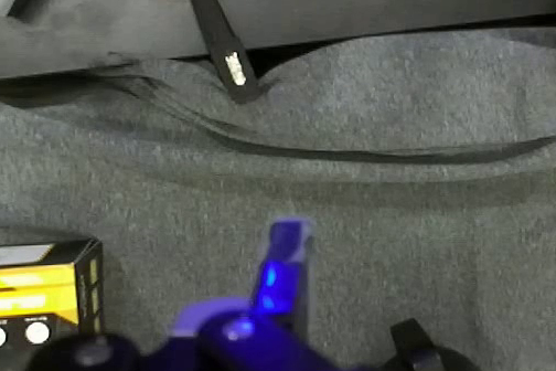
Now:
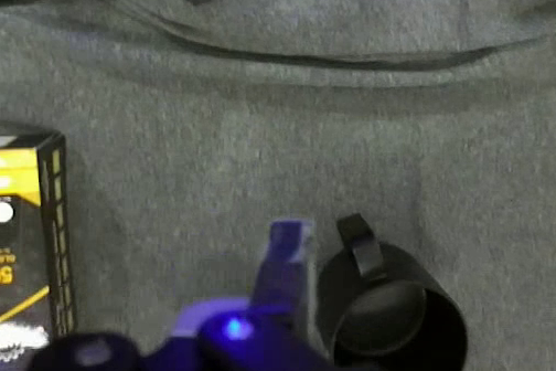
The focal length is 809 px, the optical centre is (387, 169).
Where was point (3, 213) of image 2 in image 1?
[39, 334]
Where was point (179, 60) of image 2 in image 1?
[222, 159]
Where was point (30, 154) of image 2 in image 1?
[67, 269]
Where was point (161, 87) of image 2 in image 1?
[203, 188]
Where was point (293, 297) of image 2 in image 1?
on the gripper
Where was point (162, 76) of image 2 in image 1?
[204, 176]
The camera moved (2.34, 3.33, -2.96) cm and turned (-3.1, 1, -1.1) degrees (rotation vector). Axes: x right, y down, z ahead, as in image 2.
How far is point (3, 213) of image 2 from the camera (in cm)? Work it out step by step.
Match in image 1: (39, 334)
Lens distortion: small
With the camera's turn undone = (39, 334) rotated by (3.1, -1, 1.1) degrees = (23, 283)
Disparity in y = 283 − 213 = 70 px
Pixels from centre = 283 − 169 = 114 px
Depth = (focal length × move down − pixels from centre × move ahead) ÷ disparity = (809 × 3.33 − 114 × (-2.96)) ÷ 70 = (2693.97 − (-337.44)) ÷ 70 = 3031.41 ÷ 70 = 43.3 cm
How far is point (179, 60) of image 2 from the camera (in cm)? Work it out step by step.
Match in image 1: (222, 159)
Lens distortion: small
With the camera's turn undone = (222, 159) rotated by (3.1, -1, 1.1) degrees = (207, 112)
Disparity in y = 112 − 60 = 52 px
Pixels from centre = 112 − 169 = -57 px
Depth = (focal length × move down − pixels from centre × move ahead) ÷ disparity = (809 × 3.33 − (-57) × (-2.96)) ÷ 52 = (2693.97 − 168.72) ÷ 52 = 2525.25 ÷ 52 = 48.6 cm
